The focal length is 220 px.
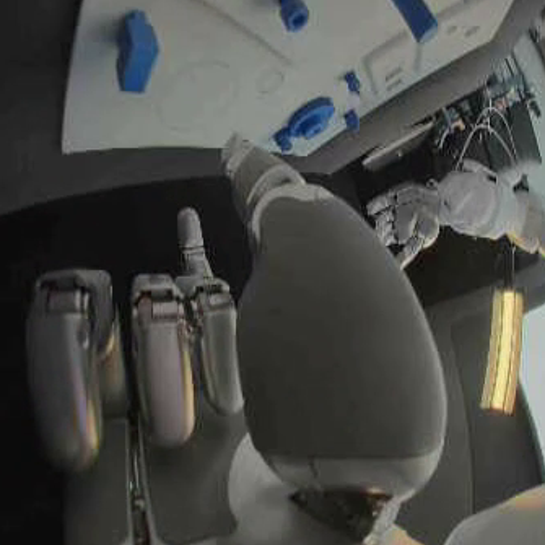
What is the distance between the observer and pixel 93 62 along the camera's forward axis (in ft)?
0.213

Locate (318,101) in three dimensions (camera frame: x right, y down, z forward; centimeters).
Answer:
(5.4, -15.2, 21.6)

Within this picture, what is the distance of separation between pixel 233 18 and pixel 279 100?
109 mm

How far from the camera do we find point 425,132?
126.2 cm

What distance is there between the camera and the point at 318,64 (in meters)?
0.159

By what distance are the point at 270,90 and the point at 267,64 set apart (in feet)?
0.108

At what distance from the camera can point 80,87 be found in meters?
0.071

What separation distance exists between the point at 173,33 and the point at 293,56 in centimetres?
9.7

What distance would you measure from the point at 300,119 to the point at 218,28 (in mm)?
150

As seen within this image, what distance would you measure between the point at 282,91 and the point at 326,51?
0.170 ft

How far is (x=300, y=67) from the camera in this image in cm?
15.4

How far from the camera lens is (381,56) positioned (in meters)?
0.163

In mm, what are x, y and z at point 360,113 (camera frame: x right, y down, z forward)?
(150, -207, 312)

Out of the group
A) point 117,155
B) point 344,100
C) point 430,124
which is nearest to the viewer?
point 117,155

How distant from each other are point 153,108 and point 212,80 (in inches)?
1.75

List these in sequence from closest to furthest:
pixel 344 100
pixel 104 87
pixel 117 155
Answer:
pixel 104 87 < pixel 117 155 < pixel 344 100

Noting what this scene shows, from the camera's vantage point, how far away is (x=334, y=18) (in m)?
0.111

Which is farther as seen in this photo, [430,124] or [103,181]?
[430,124]

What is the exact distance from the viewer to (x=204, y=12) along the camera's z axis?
0.251 ft

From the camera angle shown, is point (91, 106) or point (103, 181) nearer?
point (91, 106)

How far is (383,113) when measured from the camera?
1.168 ft

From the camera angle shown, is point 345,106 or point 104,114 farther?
point 345,106

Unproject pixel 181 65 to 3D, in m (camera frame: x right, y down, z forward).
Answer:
(-0.053, -0.100, 0.101)
